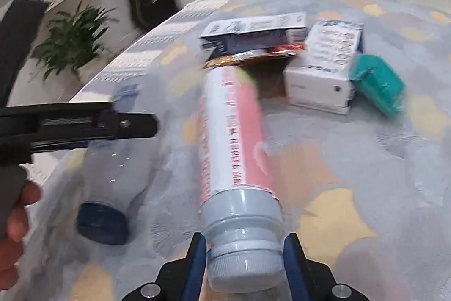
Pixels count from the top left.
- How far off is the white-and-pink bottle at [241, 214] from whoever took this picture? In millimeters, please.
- 123 mm
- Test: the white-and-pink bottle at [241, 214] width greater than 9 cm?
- no
